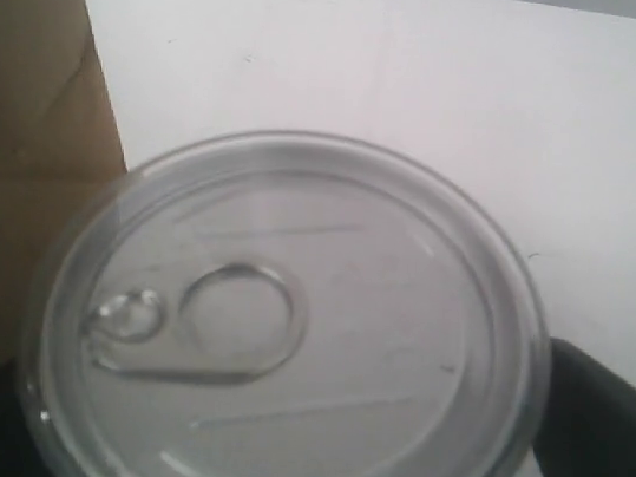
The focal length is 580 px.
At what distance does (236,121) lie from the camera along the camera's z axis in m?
0.30

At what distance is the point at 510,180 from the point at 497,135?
0.04m

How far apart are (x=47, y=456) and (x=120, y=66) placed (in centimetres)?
27.2

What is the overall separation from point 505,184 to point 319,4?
0.19 meters

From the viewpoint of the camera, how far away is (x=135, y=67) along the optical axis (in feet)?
1.07

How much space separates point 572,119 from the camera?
309 mm

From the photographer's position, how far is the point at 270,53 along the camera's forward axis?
0.34 metres

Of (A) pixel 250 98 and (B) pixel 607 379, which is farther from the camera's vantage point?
(A) pixel 250 98

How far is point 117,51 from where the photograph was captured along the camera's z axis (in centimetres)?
33.7

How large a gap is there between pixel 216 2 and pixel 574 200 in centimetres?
25.8

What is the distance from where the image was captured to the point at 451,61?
0.34 meters

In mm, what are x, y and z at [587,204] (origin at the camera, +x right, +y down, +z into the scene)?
(123, -15, 265)

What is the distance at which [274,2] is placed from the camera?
385mm

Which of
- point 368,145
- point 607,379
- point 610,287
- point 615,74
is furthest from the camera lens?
point 615,74

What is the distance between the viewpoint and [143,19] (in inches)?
14.30

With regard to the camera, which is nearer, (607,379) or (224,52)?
(607,379)

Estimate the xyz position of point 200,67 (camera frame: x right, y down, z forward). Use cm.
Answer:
(-6.7, -9.7, 33.0)

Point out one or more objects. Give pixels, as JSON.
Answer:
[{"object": "dark tin can", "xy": [284, 325]}]
